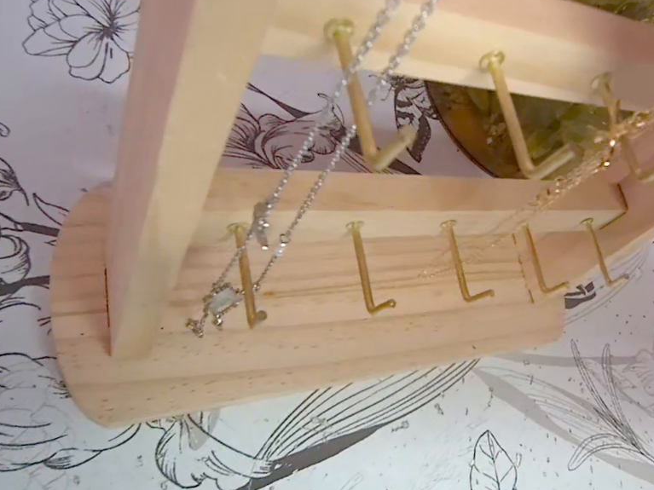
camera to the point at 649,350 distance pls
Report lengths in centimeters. 35.1
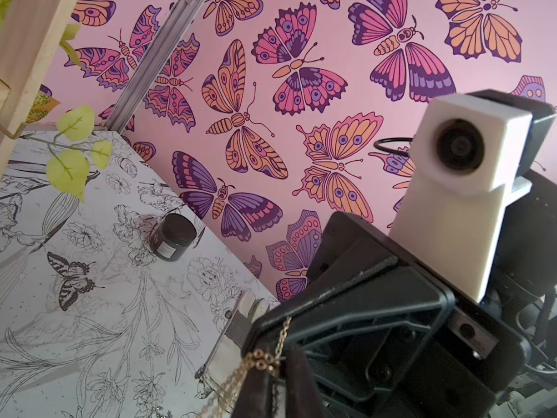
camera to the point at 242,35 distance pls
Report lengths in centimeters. 70.4
